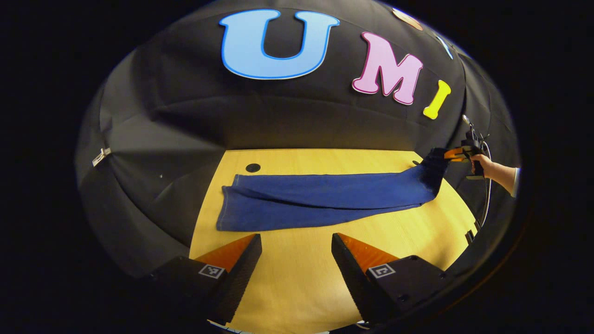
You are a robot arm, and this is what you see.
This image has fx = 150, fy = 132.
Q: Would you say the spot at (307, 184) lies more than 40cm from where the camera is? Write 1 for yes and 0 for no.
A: 1
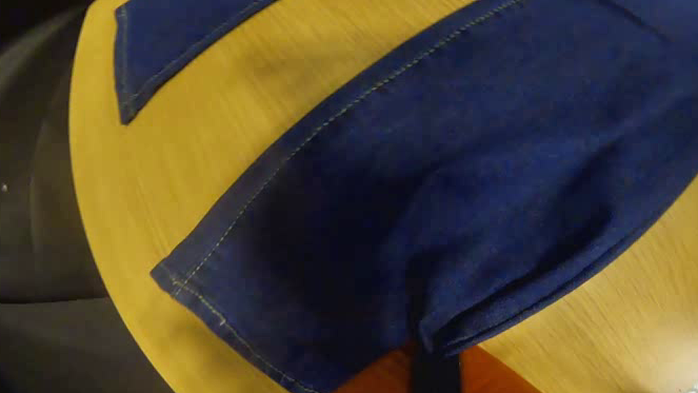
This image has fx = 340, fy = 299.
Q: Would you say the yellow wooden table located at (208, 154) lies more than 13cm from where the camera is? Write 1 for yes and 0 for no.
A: 1
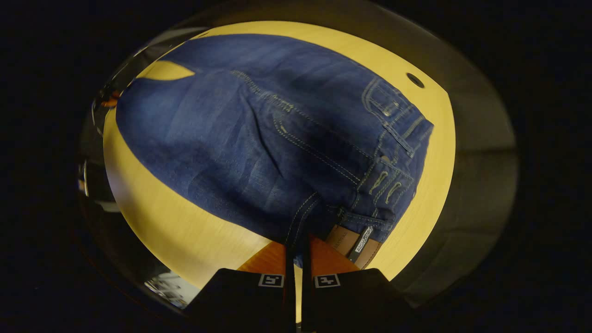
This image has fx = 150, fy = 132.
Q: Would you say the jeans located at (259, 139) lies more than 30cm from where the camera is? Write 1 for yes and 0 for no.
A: 0
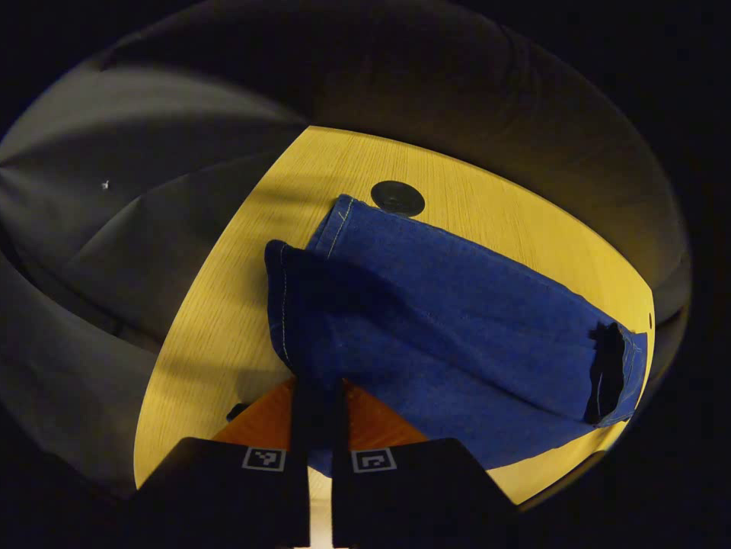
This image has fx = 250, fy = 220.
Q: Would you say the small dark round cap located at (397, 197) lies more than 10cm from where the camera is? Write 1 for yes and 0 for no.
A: 1
